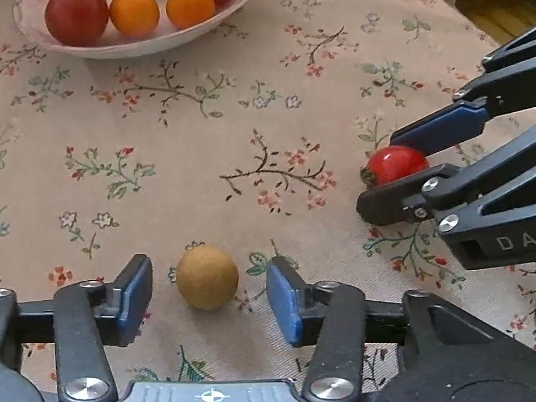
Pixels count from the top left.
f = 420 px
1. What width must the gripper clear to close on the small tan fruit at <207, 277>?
2.5 cm
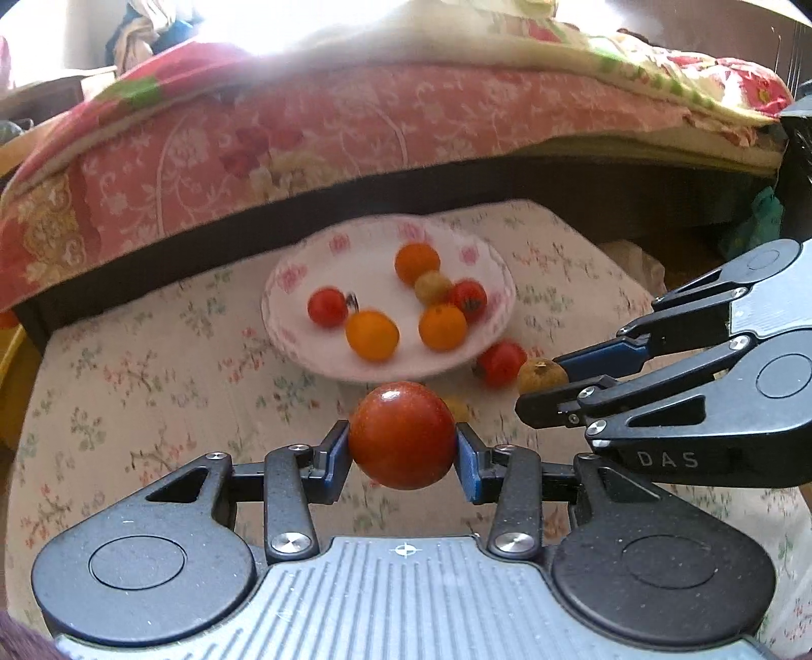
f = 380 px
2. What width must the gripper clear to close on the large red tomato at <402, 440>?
3.8 cm
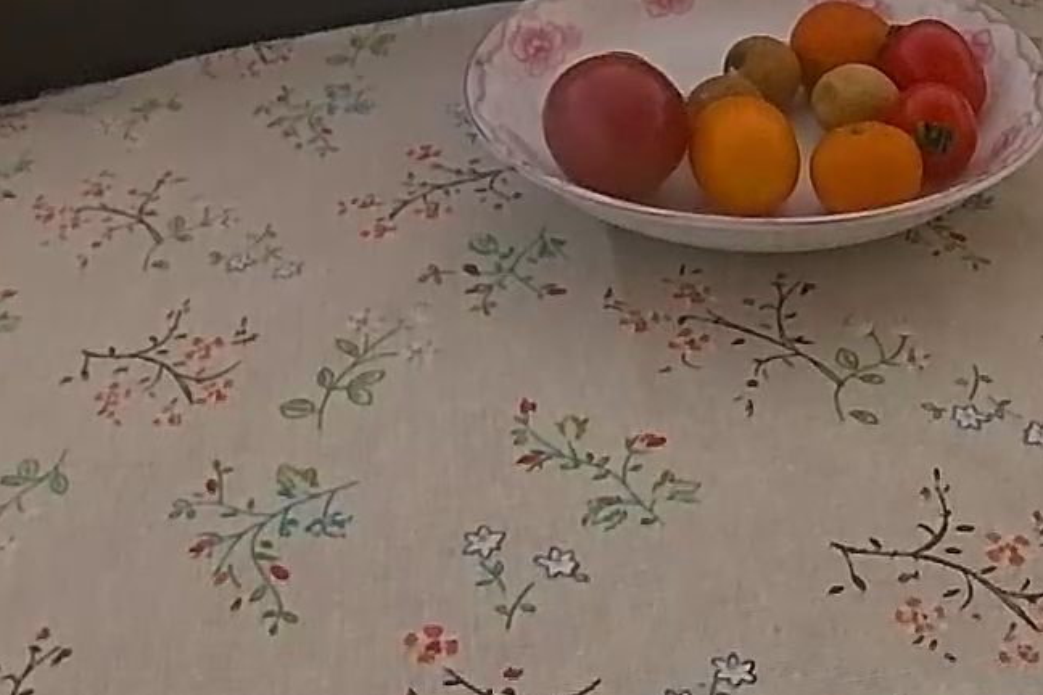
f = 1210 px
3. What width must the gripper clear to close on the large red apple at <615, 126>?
4.2 cm
